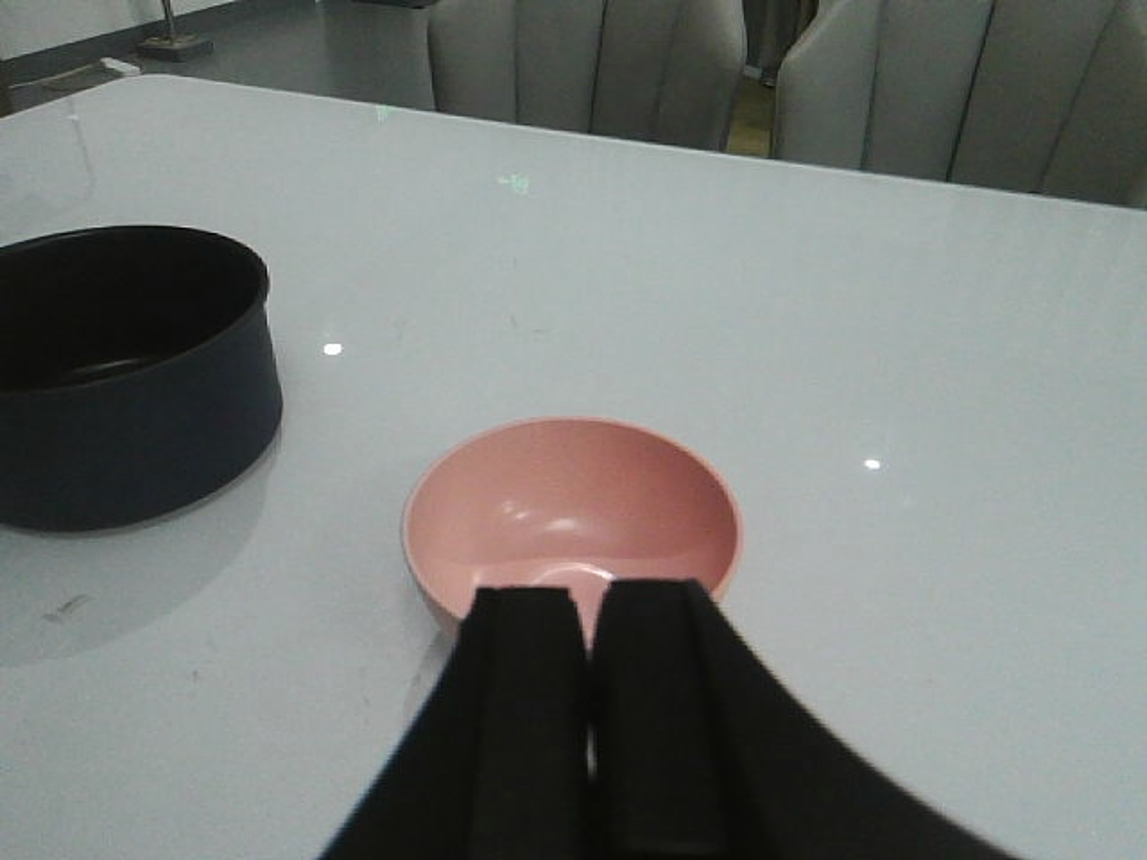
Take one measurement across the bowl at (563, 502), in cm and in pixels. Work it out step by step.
True size ≈ 13.3 cm
Opposite edges: (404, 529), (739, 529)
Apparent size = 739 - 404 = 335 px
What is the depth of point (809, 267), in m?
0.654
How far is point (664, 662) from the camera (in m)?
0.096
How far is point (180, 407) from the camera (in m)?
0.402
